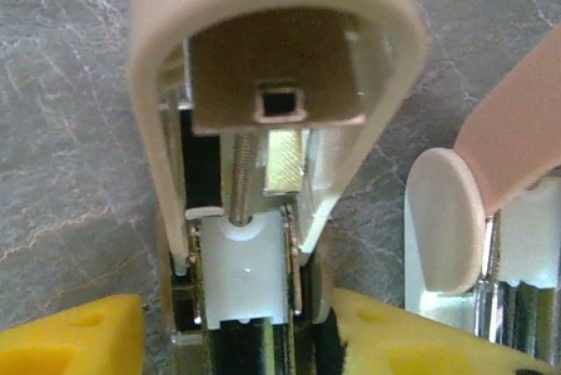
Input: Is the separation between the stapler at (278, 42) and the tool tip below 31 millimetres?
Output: No.
